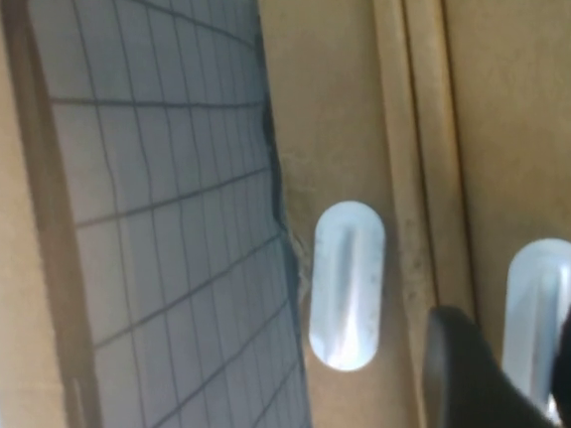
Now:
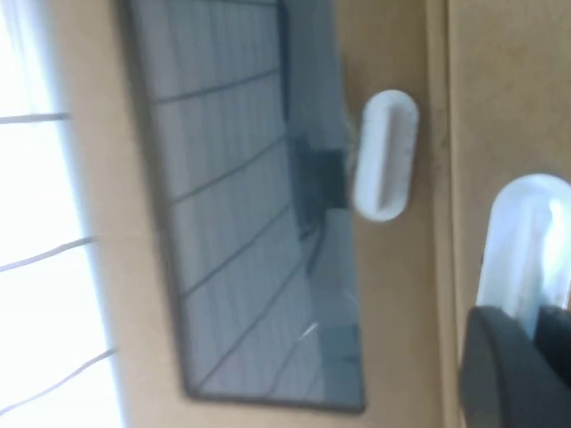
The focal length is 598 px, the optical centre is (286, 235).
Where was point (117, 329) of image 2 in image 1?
out of view
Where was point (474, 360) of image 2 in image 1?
on the gripper
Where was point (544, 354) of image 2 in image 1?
on the gripper
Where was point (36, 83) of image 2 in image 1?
out of view
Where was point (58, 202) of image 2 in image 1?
out of view
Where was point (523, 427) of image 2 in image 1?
on the gripper
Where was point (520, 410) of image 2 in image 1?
on the gripper
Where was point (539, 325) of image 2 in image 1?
on the gripper
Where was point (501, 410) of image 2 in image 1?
on the gripper
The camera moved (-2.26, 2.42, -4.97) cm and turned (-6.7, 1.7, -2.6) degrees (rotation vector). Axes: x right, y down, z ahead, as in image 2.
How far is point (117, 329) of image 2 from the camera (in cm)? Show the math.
Same point in image 1: out of view, so can't triangulate
Estimated depth: about 23.5 cm
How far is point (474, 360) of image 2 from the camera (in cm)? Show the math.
Same point in image 1: it moves with the camera, so can't triangulate
Estimated depth: about 11.1 cm
